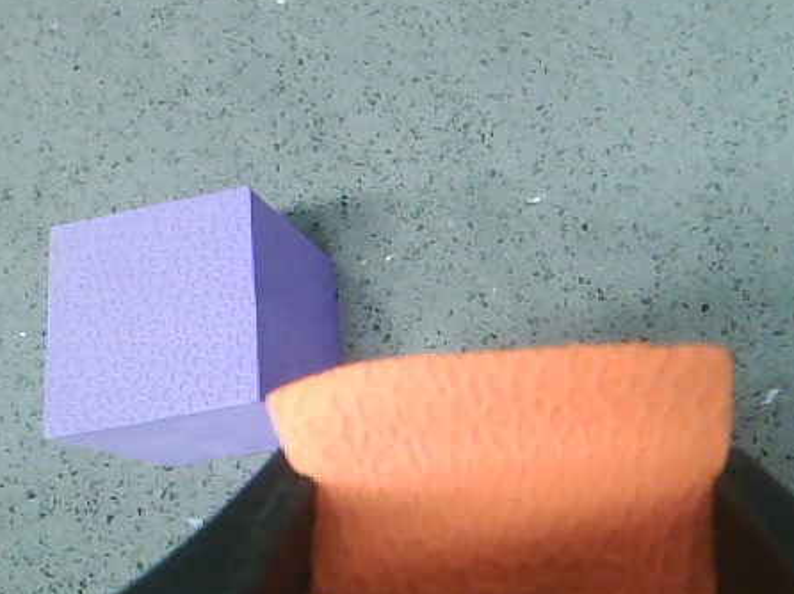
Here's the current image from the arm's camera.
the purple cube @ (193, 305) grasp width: 8.1 cm.
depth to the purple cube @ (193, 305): 23.0 cm.
